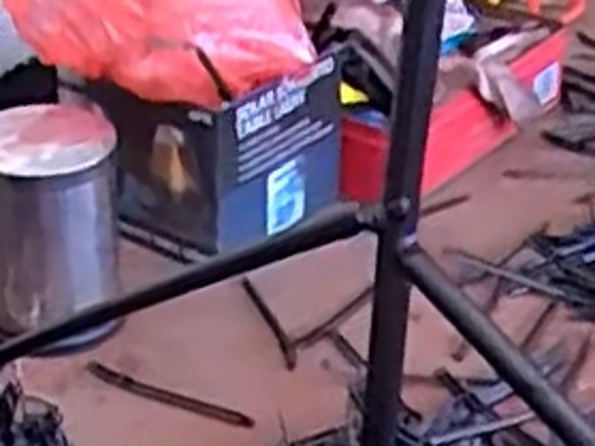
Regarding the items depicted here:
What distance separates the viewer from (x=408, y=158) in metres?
0.328

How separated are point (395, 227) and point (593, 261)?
473 millimetres

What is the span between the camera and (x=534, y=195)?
0.864 metres

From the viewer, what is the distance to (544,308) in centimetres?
74.7

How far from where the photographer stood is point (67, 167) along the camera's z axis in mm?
642

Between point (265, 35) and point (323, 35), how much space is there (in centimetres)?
5.2

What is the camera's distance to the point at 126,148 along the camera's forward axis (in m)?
0.765

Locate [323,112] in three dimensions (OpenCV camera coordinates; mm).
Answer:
(16, -70, 805)

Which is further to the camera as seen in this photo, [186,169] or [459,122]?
[459,122]

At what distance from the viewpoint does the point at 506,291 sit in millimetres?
758

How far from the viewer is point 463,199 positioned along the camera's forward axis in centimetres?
86.0

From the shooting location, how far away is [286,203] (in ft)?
2.620

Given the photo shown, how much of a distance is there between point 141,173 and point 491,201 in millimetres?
238

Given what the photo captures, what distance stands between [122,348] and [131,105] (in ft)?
0.472

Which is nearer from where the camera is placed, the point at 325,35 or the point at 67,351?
the point at 67,351

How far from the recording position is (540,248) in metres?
0.794

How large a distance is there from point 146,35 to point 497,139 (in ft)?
1.030

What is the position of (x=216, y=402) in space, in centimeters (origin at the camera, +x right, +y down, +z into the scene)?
(-4.1, 9.0, 64.8)

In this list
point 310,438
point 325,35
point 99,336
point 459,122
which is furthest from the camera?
point 459,122

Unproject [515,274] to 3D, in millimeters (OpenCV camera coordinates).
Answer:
(129, 30, 774)

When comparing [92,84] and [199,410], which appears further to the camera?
[92,84]

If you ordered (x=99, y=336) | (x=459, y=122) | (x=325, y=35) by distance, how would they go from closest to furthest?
(x=99, y=336) < (x=325, y=35) < (x=459, y=122)

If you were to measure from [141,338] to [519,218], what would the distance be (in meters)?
0.275
